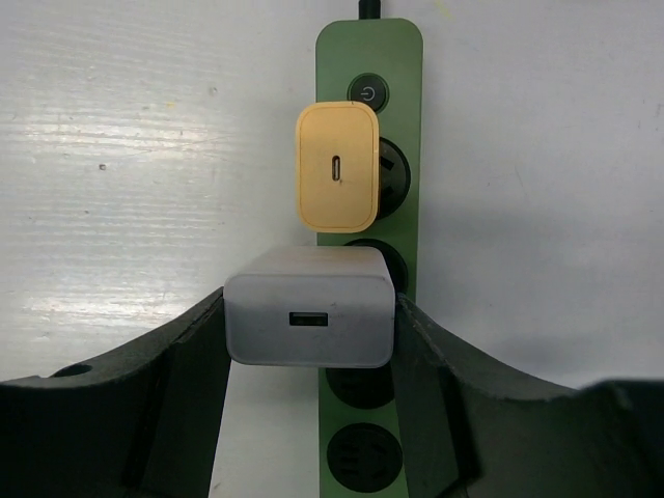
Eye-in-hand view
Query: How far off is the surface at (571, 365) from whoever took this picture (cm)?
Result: 24.6
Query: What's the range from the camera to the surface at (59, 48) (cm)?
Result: 18.1
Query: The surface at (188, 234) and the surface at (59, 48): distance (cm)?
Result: 10.0
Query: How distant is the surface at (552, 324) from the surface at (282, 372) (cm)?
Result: 16.1
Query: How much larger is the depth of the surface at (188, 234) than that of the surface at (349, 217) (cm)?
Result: 6.0
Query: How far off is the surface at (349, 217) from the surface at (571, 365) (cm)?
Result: 19.4
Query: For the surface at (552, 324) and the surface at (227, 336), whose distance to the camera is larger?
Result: surface at (552, 324)
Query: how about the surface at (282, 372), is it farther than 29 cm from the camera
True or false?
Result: false
